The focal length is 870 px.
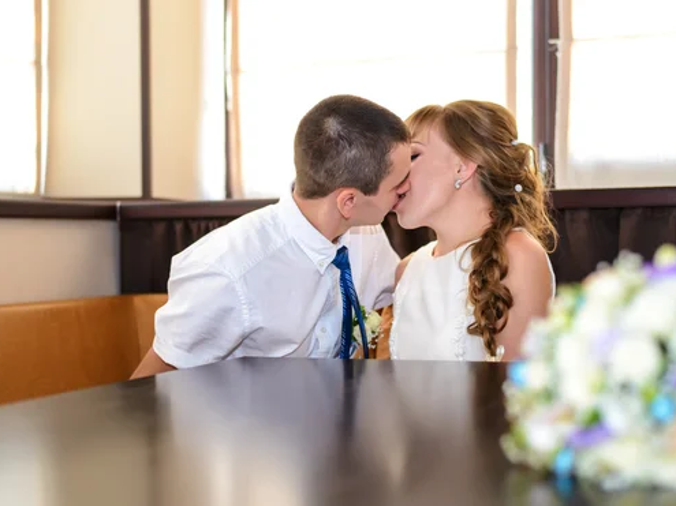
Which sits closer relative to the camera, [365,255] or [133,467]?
[133,467]

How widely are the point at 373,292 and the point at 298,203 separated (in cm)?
51

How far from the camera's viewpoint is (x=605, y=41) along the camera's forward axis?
3.60 metres

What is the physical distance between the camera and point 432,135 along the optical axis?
2.50m

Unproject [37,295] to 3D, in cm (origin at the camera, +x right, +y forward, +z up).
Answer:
(-118, 342, -17)

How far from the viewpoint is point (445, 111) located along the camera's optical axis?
97.8 inches

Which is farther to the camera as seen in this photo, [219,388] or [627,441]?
[219,388]

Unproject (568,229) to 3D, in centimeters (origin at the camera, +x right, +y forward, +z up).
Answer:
(80, 298, 8)

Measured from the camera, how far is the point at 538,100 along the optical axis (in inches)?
147

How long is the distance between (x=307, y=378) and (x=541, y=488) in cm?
69

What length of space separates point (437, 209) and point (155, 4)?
225 centimetres

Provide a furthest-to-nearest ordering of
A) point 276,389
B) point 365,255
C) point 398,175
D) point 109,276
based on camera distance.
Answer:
point 109,276 → point 365,255 → point 398,175 → point 276,389

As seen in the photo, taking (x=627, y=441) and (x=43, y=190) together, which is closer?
(x=627, y=441)

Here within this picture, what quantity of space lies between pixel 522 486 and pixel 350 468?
16 centimetres

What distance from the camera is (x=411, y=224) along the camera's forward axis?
2538mm

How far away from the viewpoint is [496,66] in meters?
3.81

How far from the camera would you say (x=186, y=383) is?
4.31 feet

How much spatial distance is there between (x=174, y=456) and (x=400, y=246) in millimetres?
2415

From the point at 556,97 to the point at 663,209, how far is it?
1006 millimetres

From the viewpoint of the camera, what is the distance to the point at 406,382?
129 cm

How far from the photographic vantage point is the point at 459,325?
235 cm

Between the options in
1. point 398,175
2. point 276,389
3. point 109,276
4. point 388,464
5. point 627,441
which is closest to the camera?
point 627,441

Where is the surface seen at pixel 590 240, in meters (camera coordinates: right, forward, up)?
(0.87, 2.94, 0.04)
